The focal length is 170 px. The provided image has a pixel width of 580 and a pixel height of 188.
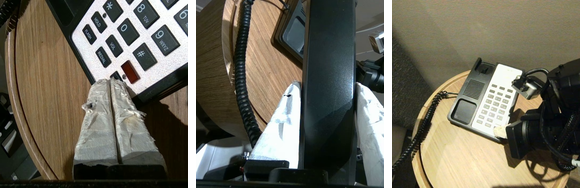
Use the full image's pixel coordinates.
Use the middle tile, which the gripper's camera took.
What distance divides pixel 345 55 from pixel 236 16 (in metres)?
0.238

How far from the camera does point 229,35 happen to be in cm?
27.6

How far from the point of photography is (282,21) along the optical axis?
330 mm

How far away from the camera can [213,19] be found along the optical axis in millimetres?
284

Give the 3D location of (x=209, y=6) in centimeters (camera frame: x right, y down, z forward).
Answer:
(-13.1, -14.6, 31.2)

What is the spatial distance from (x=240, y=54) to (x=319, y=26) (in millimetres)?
192

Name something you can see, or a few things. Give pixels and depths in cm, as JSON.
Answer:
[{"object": "handset", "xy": [329, 78], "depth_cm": 10.0}]

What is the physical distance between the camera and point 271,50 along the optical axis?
33.1 centimetres

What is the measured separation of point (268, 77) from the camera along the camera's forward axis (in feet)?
1.073

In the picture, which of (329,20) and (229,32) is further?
(229,32)

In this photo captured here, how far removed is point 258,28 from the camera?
0.315 meters

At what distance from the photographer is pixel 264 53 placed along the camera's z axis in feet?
1.053

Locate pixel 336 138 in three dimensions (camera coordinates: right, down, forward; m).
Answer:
(0.027, 0.025, 0.096)

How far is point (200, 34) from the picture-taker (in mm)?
315

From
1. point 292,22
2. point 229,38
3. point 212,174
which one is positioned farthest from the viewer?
point 212,174

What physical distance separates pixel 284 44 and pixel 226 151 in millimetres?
420

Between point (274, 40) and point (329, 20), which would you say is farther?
point (274, 40)
